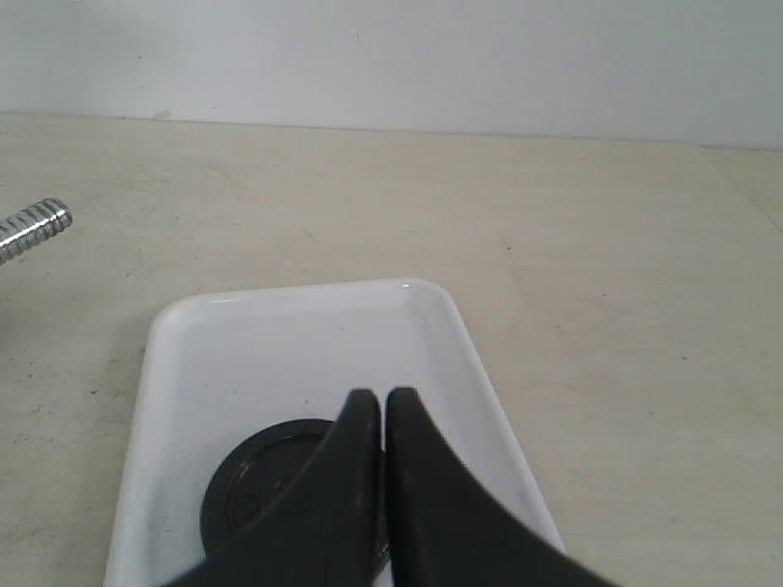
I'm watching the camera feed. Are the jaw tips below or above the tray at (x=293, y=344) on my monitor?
below
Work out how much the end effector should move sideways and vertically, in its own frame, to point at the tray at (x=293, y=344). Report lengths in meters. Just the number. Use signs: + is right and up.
[-0.058, -0.108]
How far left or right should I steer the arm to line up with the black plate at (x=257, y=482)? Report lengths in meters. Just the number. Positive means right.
-0.061
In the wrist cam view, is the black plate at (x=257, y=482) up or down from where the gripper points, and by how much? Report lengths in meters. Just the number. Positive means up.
-0.126
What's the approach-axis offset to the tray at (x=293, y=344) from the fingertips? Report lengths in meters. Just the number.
0.238
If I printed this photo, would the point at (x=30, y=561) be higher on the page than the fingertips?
no
